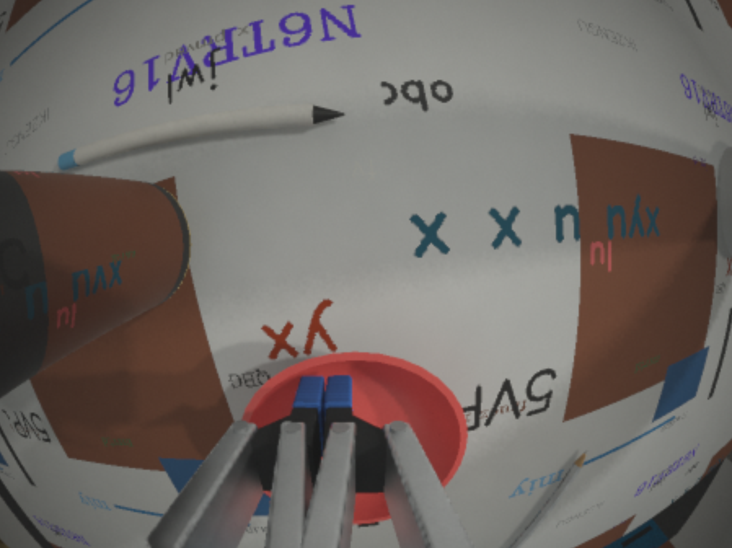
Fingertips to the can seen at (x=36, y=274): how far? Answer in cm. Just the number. 10.0
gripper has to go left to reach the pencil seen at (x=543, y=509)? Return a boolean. False
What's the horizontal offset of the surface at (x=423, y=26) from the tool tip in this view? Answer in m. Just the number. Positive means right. 0.038
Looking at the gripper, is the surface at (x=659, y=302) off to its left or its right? right
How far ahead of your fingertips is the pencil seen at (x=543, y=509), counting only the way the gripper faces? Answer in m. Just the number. 0.014
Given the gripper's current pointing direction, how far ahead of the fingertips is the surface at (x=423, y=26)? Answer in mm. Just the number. 20
